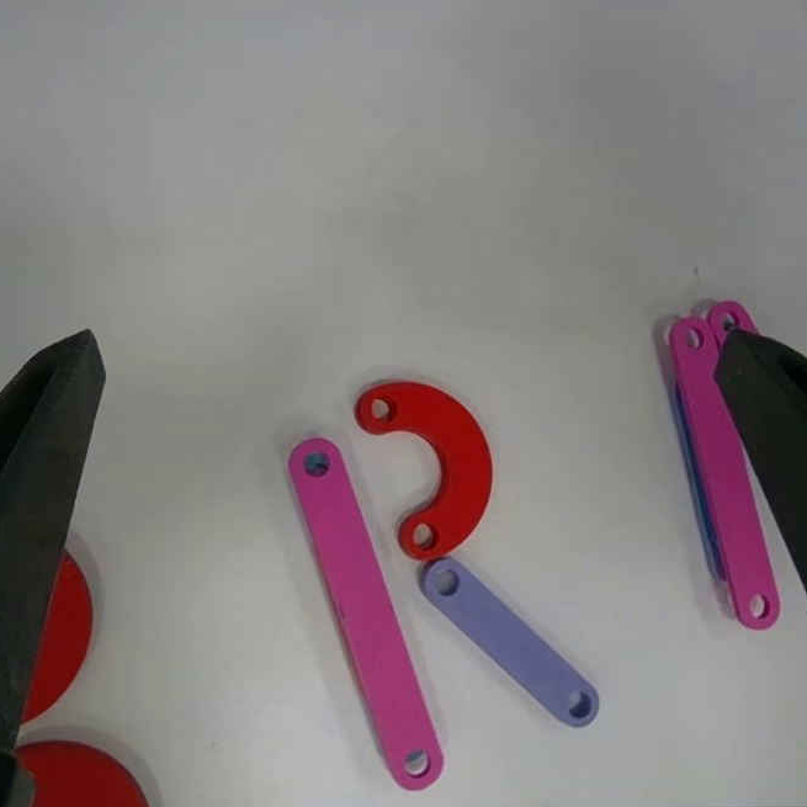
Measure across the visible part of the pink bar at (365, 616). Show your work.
Physical size ~ 13.2 cm
Edge pixels: (307, 439), (423, 788)
Apparent size = sqrt((423 - 307)**2 + (788 - 439)**2) = 368 px
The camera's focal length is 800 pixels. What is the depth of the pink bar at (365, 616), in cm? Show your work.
Distance = focal length * physical size / apparent size = 800 * 13.2 / 368 = 28.7 cm
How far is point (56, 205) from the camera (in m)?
0.29
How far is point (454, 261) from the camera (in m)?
0.33
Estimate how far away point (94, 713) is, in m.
0.27
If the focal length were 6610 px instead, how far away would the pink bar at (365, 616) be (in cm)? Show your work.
Distance = focal length * physical size / apparent size = 6610 * 13.2 / 368 = 237.1 cm
